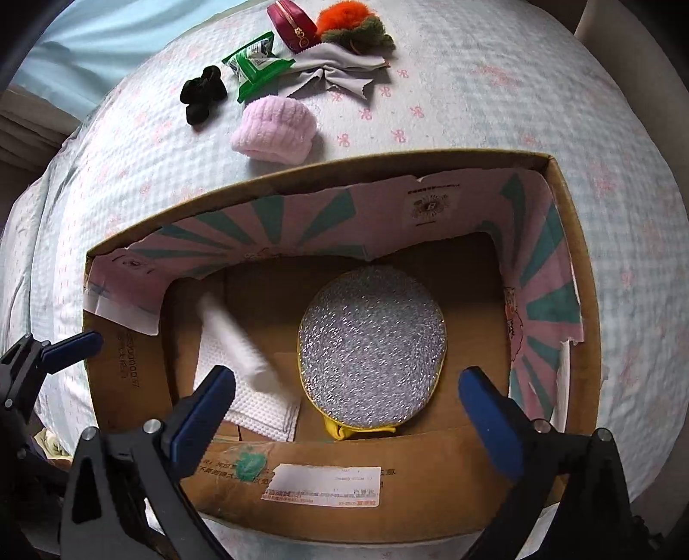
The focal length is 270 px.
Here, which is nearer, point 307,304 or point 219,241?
point 219,241

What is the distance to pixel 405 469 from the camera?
12.5cm

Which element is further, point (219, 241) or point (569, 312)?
point (219, 241)

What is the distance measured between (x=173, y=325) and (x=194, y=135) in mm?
225

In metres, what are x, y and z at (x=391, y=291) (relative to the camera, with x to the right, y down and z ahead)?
(0.030, -0.002, 0.170)

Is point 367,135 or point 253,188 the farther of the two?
point 367,135

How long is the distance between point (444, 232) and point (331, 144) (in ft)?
0.421

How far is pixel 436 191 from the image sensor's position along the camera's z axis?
0.112 metres

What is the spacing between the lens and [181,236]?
0.138 meters

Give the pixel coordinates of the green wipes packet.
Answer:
[254, 64]

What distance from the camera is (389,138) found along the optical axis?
0.646 feet

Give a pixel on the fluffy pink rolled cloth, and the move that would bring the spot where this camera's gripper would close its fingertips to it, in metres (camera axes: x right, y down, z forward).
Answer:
[276,129], offset (-0.055, -0.165, 0.043)

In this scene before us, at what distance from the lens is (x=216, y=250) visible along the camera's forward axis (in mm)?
165

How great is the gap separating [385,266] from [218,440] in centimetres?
20.1

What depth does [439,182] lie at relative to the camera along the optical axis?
0.347 feet

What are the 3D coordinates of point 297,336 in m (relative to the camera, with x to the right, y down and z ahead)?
(-0.035, 0.031, 0.192)

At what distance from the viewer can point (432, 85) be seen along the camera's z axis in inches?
7.55

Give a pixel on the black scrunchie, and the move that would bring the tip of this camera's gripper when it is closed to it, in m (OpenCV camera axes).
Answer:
(203, 92), offset (-0.164, -0.268, 0.074)

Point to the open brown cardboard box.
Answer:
[573,275]

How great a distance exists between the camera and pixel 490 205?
0.128m

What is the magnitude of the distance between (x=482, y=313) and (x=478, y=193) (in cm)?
8.8
